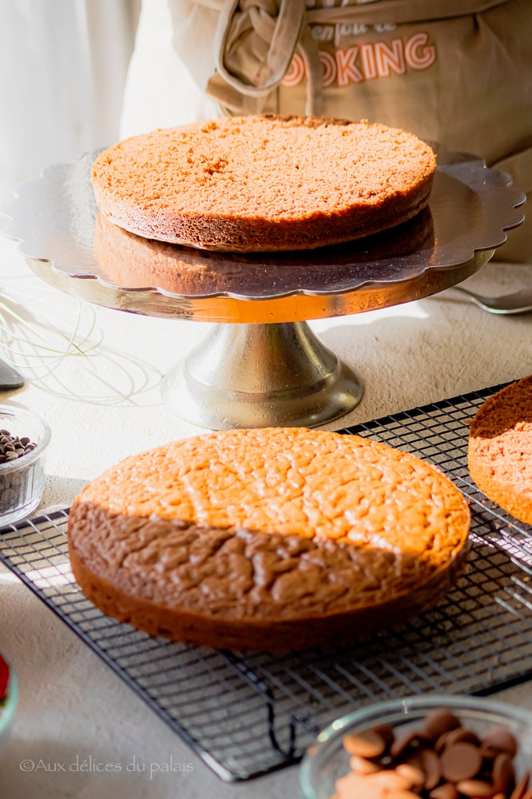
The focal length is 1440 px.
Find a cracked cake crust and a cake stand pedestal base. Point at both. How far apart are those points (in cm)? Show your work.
Cracked cake crust: pixel (267, 537), depth: about 70.5 cm
Cake stand pedestal base: pixel (261, 379), depth: about 97.6 cm
Gap across the image: about 8.1 cm
Depth gap = 97.6 - 70.5 = 27.1 cm
Distance = sqrt(gap across the image^2 + depth gap^2) = sqrt(8.1^2 + 27.1^2) = 28.3 cm
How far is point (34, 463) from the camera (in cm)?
84.9
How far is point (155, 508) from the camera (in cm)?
72.9
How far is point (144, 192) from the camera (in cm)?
87.4
